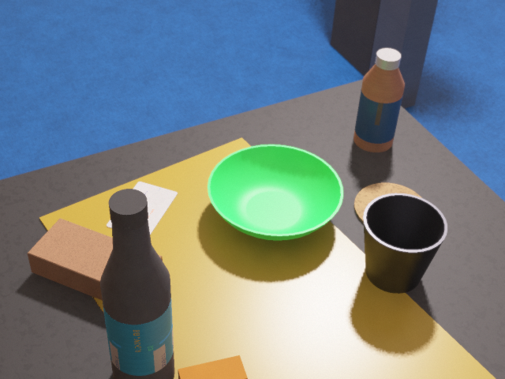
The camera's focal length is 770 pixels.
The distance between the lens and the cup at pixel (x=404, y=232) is 0.871 meters.
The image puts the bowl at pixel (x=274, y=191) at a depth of 0.956 meters.
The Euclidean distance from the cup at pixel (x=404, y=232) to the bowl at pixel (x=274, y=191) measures 0.173 meters.
